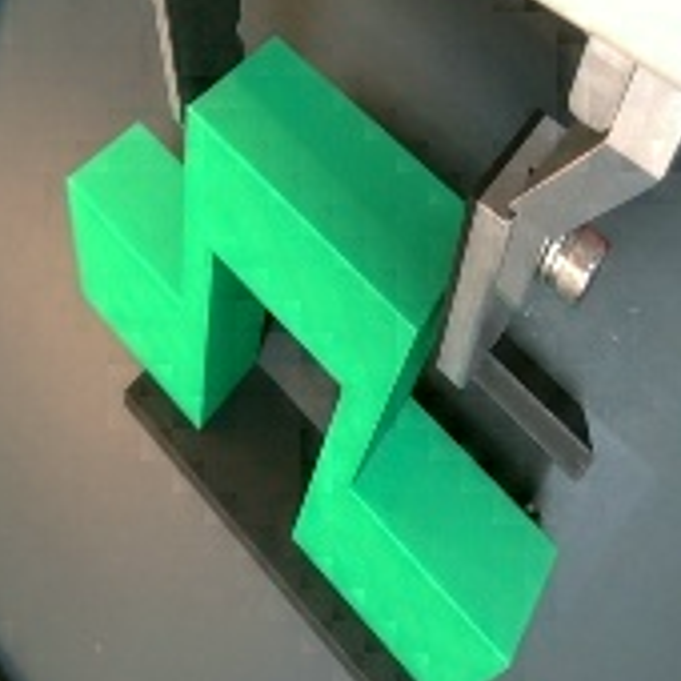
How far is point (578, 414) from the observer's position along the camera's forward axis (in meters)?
0.181

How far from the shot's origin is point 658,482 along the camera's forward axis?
0.198 m

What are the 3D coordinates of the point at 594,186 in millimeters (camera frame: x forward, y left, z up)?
(99, -39, 18)

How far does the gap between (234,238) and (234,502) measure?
0.083 meters

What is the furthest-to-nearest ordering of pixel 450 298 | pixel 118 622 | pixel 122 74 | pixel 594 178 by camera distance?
pixel 118 622, pixel 122 74, pixel 450 298, pixel 594 178

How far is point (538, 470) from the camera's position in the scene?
0.677ft

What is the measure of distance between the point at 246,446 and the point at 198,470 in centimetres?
1.8

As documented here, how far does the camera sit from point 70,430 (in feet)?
0.872

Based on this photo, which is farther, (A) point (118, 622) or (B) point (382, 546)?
(A) point (118, 622)

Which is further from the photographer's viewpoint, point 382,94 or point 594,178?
point 382,94

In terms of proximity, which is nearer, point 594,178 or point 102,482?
point 594,178

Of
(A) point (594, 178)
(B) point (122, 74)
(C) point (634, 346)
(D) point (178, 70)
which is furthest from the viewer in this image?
(B) point (122, 74)

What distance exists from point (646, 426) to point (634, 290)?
3.1 centimetres

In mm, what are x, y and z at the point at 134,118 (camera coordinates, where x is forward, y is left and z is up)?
(244, 83, 67)

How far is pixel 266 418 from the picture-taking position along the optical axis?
0.219 m

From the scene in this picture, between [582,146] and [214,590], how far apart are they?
0.653 feet

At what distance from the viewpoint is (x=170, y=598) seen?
0.839 ft

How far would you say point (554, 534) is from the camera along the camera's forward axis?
0.683 ft

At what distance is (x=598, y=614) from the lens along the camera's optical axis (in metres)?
0.206

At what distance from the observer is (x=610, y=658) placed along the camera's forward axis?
206 millimetres

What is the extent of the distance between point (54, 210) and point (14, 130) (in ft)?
0.113

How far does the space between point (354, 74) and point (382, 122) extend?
0.016 m

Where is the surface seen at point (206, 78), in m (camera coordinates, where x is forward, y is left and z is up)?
(0.156, 0.034, 0.050)
